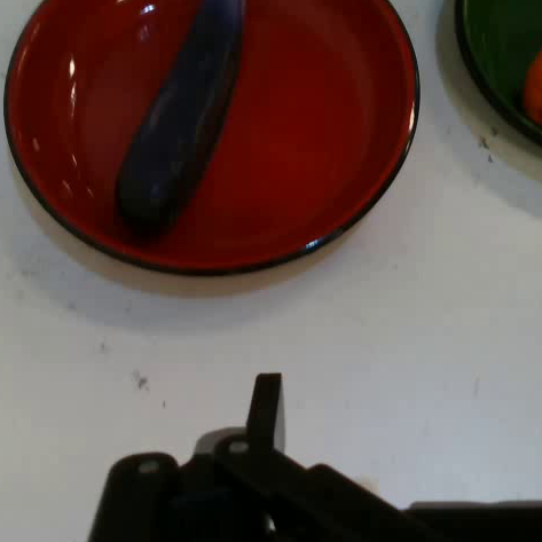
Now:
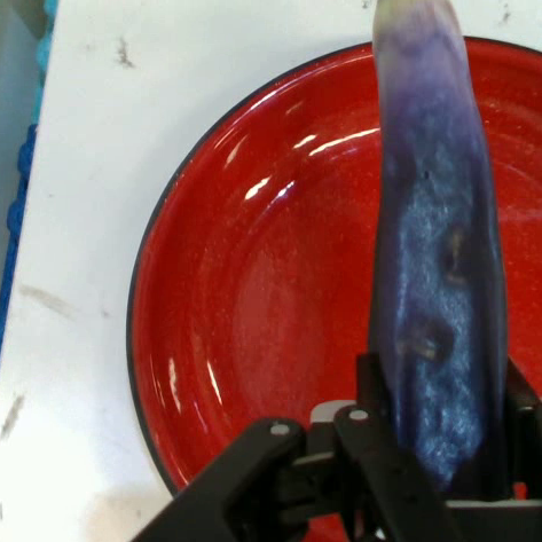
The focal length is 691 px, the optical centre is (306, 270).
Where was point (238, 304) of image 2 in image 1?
[96, 80]
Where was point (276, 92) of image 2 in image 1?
out of view
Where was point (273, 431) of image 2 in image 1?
on the gripper
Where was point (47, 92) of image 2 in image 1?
out of view
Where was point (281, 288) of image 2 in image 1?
[128, 76]
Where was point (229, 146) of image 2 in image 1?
out of view
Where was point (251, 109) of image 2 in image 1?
out of view
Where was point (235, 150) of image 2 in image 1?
out of view
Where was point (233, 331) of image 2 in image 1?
[87, 96]
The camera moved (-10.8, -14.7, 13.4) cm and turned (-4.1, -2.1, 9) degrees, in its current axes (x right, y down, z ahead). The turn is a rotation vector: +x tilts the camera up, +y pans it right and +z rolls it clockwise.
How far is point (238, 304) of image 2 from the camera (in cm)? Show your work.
In image 1: (96, 80)
Lens distortion: small
Without the rotation = (96, 80) rotated by (4.1, 2.1, -9) degrees = (88, 62)
Shift in y = 62 − 304 = -242 px
Pixels from centre = 62 − 270 = -208 px
Depth = (focal length × move down − pixels from centre × move ahead) ÷ shift = (691 × (-14.7) − (-208) × 13.4) ÷ (-242) = (-10157.7 − (-2787.2)) ÷ (-242) = -7370.5 ÷ (-242) = 30.5 cm
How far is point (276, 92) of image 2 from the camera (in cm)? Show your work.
In image 1: out of view, so can't triangulate
Depth by eye ≈ 30.1 cm
